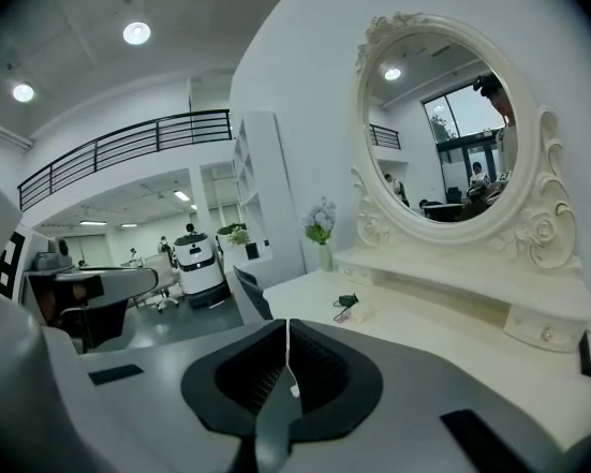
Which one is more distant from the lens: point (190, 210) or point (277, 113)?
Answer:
Point (190, 210) lies farther out.
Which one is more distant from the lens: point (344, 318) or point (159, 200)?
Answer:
Point (159, 200) lies farther out.
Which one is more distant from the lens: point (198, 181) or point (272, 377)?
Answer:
Point (198, 181) lies farther out.
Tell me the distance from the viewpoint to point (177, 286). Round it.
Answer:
The camera is 2.7 m from point (177, 286).
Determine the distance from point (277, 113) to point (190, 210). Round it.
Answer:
3.8 m
